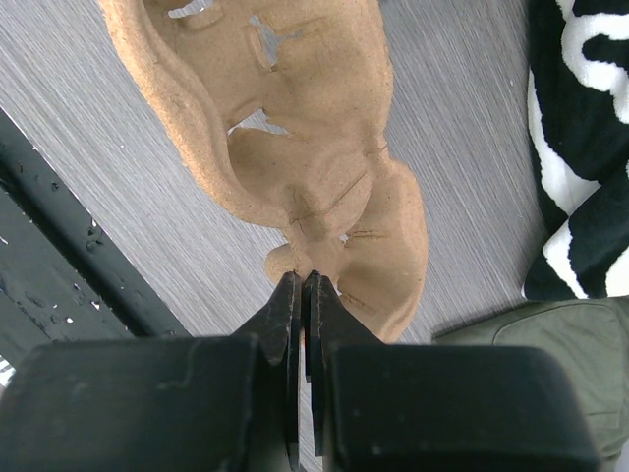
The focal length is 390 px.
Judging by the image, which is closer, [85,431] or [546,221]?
[85,431]

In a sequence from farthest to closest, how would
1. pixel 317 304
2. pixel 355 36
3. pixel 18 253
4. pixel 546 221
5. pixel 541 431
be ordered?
pixel 546 221, pixel 18 253, pixel 355 36, pixel 317 304, pixel 541 431

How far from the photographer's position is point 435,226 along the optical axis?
366 mm

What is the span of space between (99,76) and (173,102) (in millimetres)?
255

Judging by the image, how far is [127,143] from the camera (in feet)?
1.026

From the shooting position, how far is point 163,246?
340 mm

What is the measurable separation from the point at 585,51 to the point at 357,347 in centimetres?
31.4

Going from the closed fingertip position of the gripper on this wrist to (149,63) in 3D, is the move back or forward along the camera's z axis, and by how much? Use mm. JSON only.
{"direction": "back", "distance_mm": 57}

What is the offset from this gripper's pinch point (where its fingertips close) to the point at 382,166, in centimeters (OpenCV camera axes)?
(3.1, -4.7, 1.3)

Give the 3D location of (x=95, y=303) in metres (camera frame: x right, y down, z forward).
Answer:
(-0.200, 0.061, 0.346)

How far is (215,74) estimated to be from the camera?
0.439 ft

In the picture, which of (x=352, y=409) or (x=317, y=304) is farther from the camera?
(x=317, y=304)

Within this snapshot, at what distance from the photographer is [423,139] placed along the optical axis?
0.342 m

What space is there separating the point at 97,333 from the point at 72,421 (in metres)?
0.379

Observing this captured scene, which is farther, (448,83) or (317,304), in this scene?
(448,83)

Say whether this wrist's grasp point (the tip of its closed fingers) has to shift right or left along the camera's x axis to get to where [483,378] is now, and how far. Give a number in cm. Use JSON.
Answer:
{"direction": "right", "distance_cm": 1.7}

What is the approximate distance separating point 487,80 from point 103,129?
0.326m

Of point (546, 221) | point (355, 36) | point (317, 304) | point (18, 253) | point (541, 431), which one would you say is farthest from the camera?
point (546, 221)

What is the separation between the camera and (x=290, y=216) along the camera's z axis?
0.136 metres

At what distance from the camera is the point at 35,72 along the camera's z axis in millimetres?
291

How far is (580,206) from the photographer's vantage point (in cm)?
30.7

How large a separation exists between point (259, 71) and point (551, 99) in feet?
0.867

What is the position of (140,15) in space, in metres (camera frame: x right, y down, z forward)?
(-0.042, -0.052, 0.090)

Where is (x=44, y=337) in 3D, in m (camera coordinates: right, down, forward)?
(-0.247, 0.093, 0.347)

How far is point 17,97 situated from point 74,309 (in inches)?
7.11

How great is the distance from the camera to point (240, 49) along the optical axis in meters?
0.139

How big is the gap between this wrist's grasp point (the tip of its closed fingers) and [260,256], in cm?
20.9
